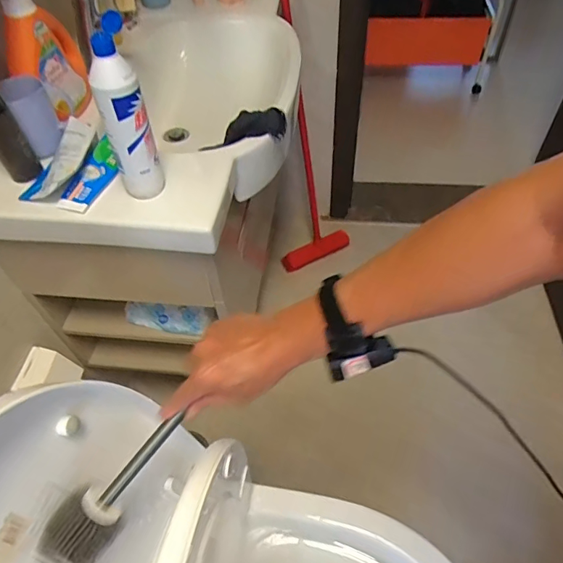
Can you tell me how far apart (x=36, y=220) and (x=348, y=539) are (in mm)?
740

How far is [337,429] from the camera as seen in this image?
1.19 meters

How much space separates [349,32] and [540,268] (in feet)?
3.88

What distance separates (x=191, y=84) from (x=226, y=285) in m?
0.65

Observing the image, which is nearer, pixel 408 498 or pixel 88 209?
pixel 88 209

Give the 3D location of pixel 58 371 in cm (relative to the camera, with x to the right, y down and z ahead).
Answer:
(-44.6, 17.9, 90.9)

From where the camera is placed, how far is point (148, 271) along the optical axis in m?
0.79

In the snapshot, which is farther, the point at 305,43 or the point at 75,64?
the point at 305,43

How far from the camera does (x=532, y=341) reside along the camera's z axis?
4.220ft

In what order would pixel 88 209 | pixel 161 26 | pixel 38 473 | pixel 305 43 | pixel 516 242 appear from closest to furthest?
pixel 516 242 → pixel 38 473 → pixel 88 209 → pixel 161 26 → pixel 305 43

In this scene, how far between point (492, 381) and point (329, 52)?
41.64 inches

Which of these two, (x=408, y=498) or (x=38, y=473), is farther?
(x=408, y=498)

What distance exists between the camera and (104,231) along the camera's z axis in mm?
686

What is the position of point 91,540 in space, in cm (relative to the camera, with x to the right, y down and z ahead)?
(-19.3, 26.2, 46.0)

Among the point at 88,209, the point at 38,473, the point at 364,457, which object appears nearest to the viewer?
the point at 38,473

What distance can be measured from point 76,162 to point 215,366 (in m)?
0.45

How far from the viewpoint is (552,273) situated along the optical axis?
34.3 centimetres

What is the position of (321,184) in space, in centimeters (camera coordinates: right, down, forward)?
(14.5, -35.4, 166.4)

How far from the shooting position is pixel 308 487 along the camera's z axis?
1175 millimetres

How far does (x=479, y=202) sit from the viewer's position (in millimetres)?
347

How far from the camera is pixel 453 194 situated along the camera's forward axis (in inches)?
72.22

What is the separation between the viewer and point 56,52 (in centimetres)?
76.6

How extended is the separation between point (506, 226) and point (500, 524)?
3.213 feet
